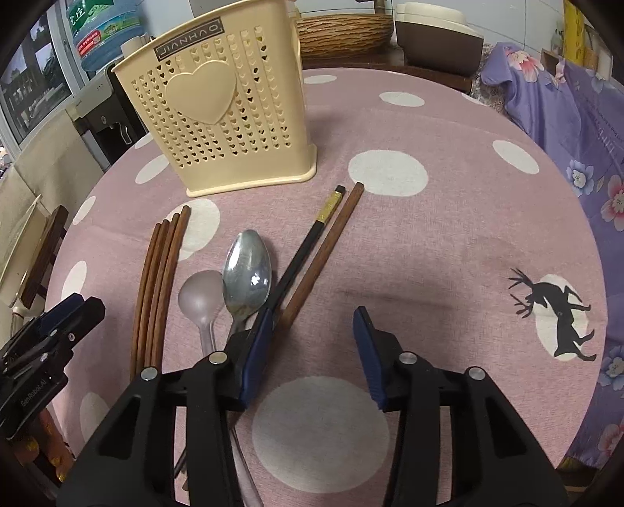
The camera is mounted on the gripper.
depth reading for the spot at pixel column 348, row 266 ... 14.9 centimeters
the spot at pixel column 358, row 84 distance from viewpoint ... 34.6 centimeters
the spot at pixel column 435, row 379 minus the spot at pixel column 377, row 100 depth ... -23.1 centimeters
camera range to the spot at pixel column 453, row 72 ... 39.2 centimeters
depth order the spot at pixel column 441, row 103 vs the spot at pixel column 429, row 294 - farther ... the spot at pixel column 441, row 103
